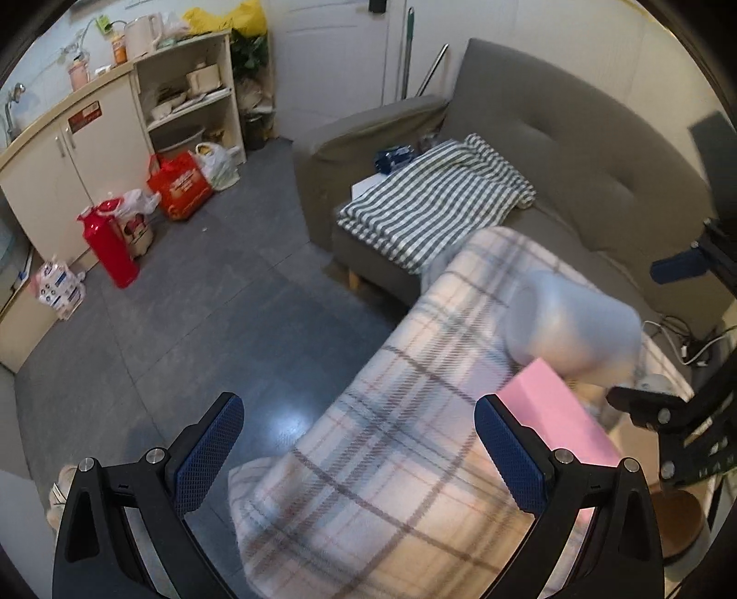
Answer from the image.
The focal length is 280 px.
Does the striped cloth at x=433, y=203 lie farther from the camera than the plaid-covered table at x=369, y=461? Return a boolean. True
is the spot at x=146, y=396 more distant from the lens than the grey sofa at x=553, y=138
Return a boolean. True
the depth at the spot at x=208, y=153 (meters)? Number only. 1.043
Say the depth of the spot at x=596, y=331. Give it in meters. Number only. 0.135
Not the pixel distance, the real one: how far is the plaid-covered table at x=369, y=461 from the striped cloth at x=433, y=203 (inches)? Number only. 22.4
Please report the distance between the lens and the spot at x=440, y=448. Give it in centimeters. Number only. 15.6
